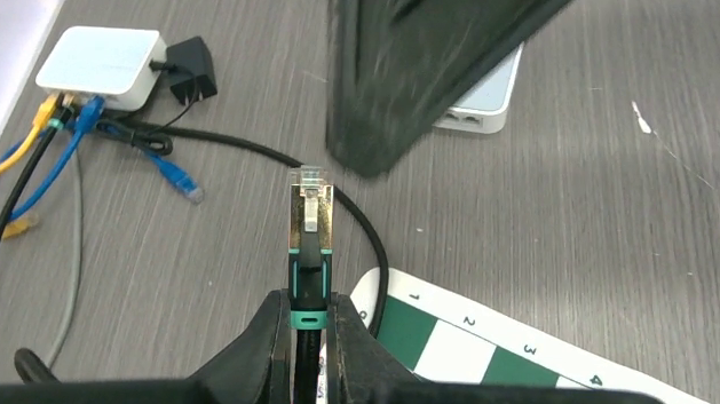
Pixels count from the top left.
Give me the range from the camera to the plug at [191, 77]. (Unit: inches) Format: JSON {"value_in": 16.3}
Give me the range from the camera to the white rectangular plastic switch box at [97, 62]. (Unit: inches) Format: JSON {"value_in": 16.9}
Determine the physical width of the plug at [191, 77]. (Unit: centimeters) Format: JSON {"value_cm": 4.1}
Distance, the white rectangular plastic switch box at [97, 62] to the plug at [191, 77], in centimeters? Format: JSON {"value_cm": 8.9}
